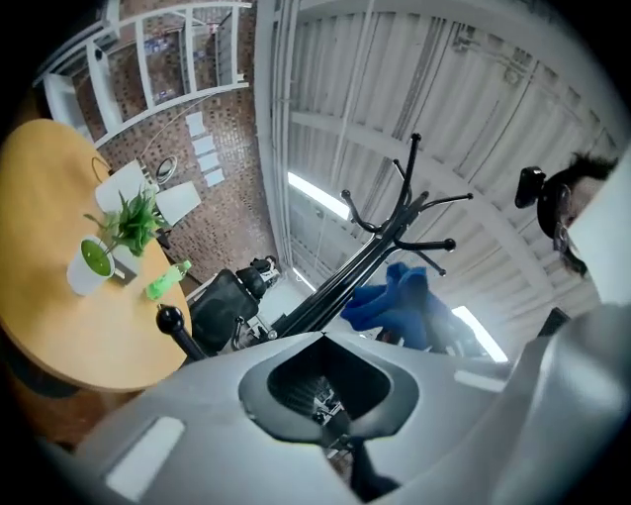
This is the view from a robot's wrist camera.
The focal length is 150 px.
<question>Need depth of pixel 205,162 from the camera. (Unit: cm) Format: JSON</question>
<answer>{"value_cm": 183}</answer>
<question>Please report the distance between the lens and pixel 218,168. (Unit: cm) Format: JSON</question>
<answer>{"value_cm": 205}</answer>
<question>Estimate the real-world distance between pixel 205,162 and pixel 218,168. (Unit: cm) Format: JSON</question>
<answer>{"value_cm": 24}</answer>
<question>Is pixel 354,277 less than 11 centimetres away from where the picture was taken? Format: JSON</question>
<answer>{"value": false}</answer>
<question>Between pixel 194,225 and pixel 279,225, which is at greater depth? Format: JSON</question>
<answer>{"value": "pixel 279,225"}</answer>
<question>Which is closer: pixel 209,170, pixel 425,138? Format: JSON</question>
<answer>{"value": "pixel 425,138"}</answer>
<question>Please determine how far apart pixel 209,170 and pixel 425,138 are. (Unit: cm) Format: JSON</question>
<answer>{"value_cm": 295}</answer>
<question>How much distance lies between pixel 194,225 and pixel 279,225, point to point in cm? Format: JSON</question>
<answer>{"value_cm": 207}</answer>
